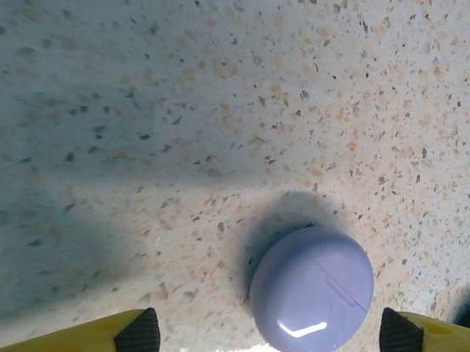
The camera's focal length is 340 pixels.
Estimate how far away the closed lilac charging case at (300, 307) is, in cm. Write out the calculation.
Real size ≈ 4.7 cm
Edge pixels: (274, 347), (348, 236)
Apparent size = √((348 - 274)² + (347 - 236)²) = 133 px
Distance from the camera = focal length × real size / apparent size = 340 × 4.7 / 133 = 12.0 cm
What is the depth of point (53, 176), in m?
0.092
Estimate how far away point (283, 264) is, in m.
0.111
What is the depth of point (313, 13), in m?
0.115
